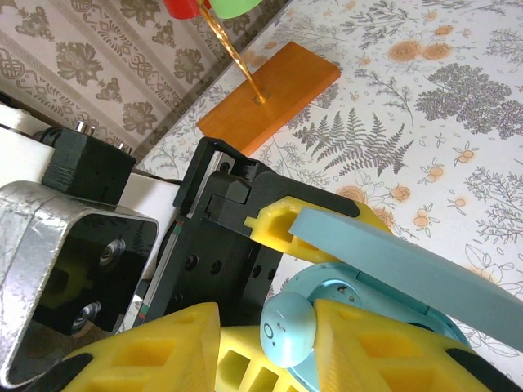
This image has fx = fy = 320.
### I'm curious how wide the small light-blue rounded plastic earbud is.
0.6 inches wide.

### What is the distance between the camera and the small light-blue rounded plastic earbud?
That's 3.2 inches.

